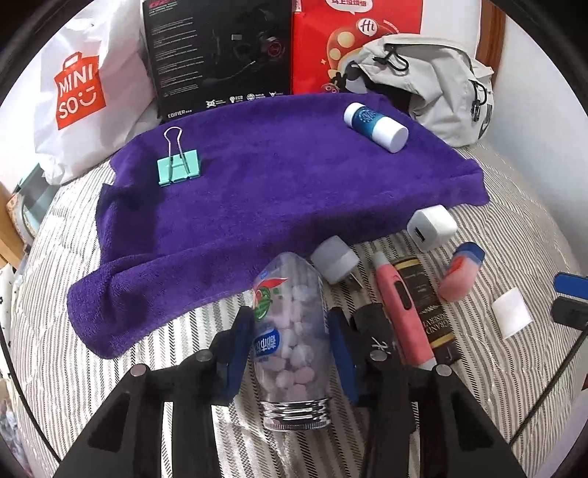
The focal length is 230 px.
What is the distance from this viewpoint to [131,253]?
0.391ft

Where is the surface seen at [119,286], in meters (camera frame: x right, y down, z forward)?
(-0.091, 0.017, 0.094)

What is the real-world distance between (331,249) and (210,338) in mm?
87

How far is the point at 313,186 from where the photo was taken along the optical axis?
18.1cm

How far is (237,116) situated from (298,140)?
0.269 feet

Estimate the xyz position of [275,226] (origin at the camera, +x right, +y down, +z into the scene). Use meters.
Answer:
(-0.008, -0.015, 0.115)

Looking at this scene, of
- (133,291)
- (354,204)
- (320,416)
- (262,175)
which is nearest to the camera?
(320,416)

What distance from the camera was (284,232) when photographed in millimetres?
116

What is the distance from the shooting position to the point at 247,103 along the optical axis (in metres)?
0.224

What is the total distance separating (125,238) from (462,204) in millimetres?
301

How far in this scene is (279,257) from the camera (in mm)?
109

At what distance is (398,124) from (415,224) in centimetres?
12.9

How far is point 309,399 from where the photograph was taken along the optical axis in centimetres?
8.1

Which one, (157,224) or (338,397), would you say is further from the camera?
(157,224)

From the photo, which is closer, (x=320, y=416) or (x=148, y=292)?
(x=320, y=416)

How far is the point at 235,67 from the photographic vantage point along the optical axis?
0.783 ft

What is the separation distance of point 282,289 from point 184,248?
0.086 m

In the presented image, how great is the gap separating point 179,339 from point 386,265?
0.442 feet

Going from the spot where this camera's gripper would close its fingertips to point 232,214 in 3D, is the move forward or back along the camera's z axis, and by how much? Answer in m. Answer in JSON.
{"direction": "forward", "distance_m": 0.033}

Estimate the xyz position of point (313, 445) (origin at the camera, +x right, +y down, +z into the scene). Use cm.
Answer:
(1.2, 9.8, 8.5)

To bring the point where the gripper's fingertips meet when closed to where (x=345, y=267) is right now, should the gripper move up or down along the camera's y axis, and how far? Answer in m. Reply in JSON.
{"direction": "up", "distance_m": 0.028}

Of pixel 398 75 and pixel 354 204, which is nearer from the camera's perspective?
pixel 354 204

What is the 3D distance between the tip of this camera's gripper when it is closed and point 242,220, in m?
0.076

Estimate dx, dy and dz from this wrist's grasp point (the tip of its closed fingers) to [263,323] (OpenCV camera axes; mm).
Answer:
(-12, -4, -33)

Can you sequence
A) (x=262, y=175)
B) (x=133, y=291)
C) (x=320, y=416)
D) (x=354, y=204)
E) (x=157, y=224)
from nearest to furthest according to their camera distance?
(x=320, y=416) < (x=133, y=291) < (x=354, y=204) < (x=157, y=224) < (x=262, y=175)

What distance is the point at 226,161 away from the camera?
20.2 centimetres

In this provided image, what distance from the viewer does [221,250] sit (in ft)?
0.357
